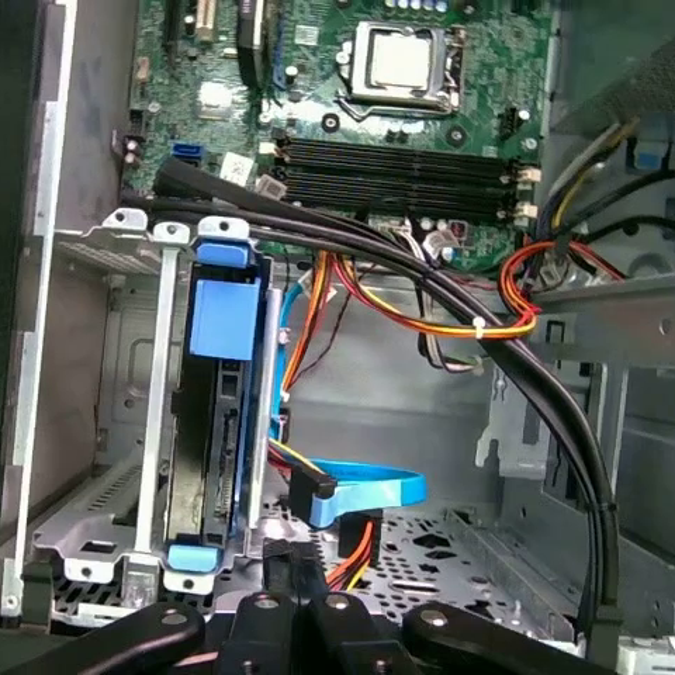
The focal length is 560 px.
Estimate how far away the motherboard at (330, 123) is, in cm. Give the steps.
True span ≈ 24.2 cm
Opposite edges: (131, 110), (539, 138)
Apparent span = sqrt((539 - 131)^2 + (138 - 110)^2) = 409 px
Distance from the camera = focal length * true span / apparent span = 560 * 24.2 / 409 = 33.1 cm
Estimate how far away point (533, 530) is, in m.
0.296
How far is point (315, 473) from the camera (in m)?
0.157
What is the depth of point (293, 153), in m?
0.324
